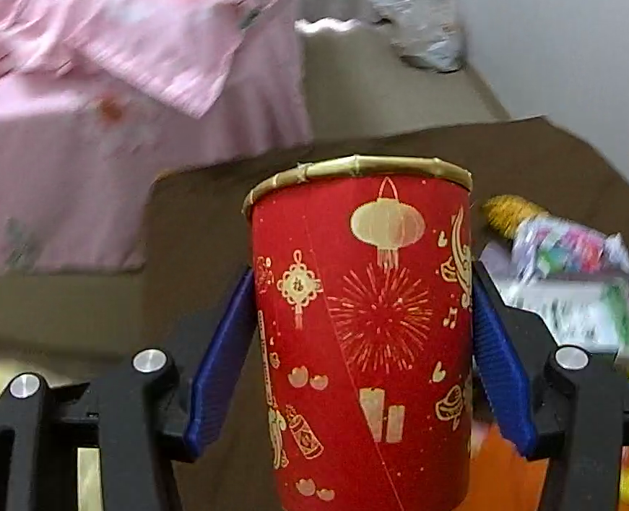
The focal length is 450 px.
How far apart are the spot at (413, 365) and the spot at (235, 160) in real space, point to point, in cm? 35.7 cm
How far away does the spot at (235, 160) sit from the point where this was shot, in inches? 16.2 in
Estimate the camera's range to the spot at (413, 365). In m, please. 0.087 m
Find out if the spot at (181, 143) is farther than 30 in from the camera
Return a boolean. False
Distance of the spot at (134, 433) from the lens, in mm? 63 mm
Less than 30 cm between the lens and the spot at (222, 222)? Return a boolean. False
